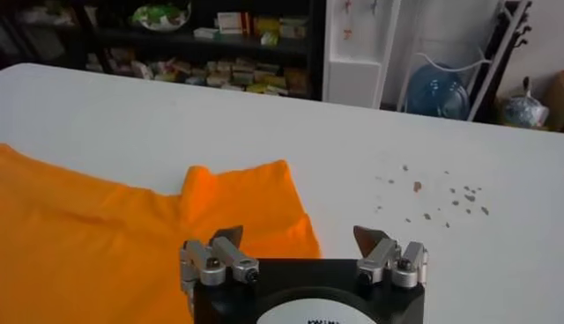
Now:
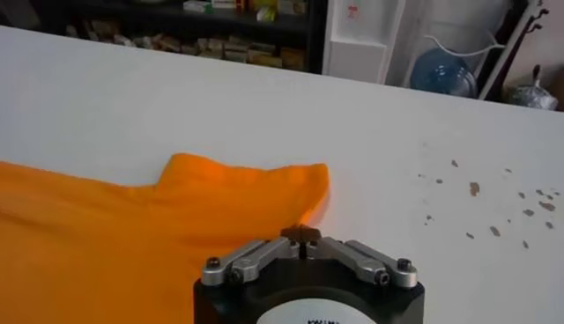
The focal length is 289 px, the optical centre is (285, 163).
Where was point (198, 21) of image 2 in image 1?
[208, 47]
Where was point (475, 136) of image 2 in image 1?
[425, 147]
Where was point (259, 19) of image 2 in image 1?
[263, 43]
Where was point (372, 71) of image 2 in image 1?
[368, 88]
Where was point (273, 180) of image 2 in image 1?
[264, 184]
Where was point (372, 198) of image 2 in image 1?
[338, 195]
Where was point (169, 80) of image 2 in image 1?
[185, 108]
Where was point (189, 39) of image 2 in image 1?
[200, 62]
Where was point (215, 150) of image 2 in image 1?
[221, 162]
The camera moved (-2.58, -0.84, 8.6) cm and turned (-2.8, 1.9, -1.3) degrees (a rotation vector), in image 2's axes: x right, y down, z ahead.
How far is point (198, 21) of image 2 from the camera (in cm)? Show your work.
Match in image 1: (208, 47)
Lens distortion: small
With the camera's turn undone = (208, 47) rotated by (2.8, -1.9, 1.3) degrees = (199, 27)
Parallax in y = 27 - 21 = 6 px, too small to triangulate
Depth by eye: about 150.3 cm
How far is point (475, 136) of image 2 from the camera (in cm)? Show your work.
Match in image 1: (425, 147)
Lens distortion: small
With the camera's turn undone = (425, 147) rotated by (2.8, -1.9, 1.3) degrees = (414, 136)
Parallax in x = 414 - 475 = -61 px
Pixels from centre = 414 - 285 = 129 px
Depth = (focal length * move right - pixels from centre * move ahead) / parallax = (289 * (-2.58) - 129 * 8.6) / (-61) = (-745.62 - 1109.4) / (-61) = -1855.02 / (-61) = 30.4 cm
